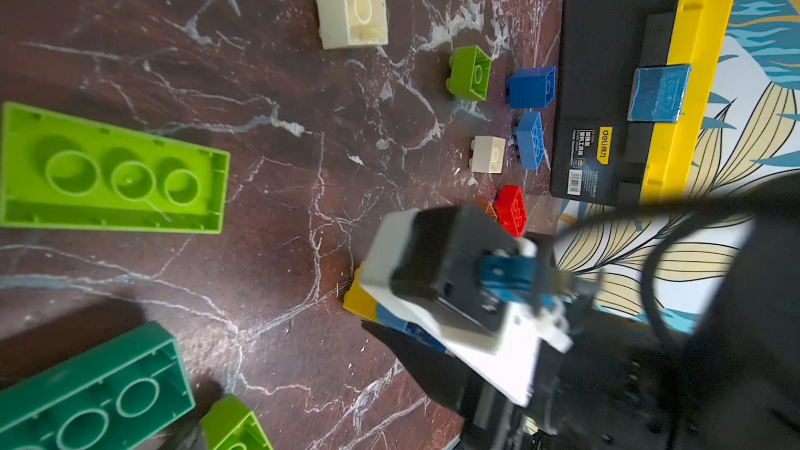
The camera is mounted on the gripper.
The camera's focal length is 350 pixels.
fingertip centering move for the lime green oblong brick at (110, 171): 9.0 cm to the left, then 5.3 cm up
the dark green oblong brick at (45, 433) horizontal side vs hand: left
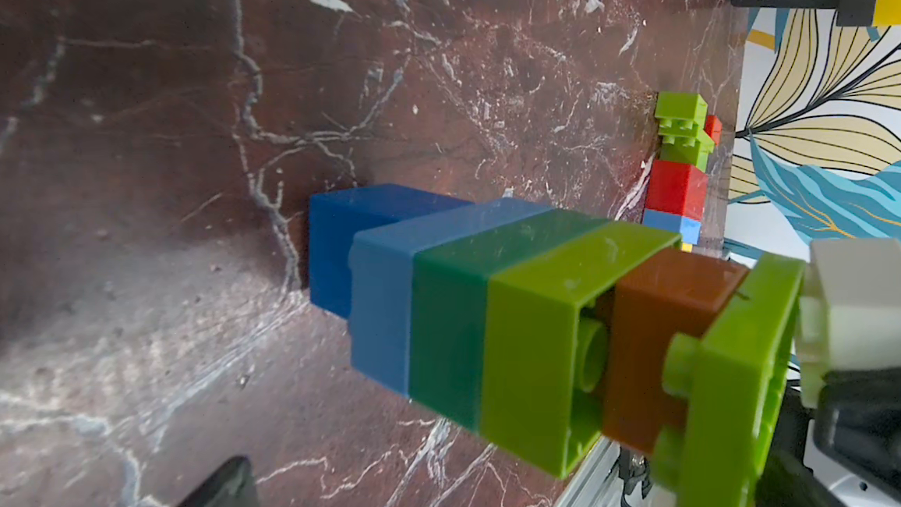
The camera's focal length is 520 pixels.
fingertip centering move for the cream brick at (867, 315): 7.2 cm to the right, then 1.8 cm up
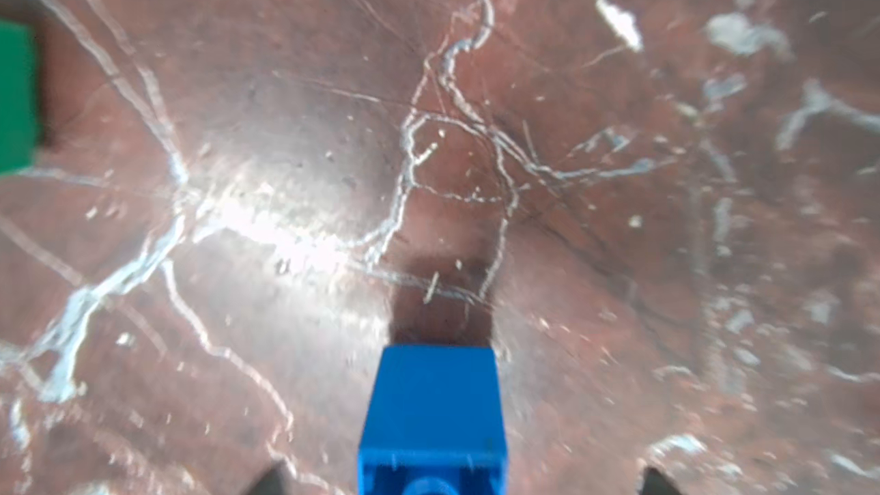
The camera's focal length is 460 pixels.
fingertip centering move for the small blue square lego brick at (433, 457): 0.6 cm to the left, then 0.4 cm up
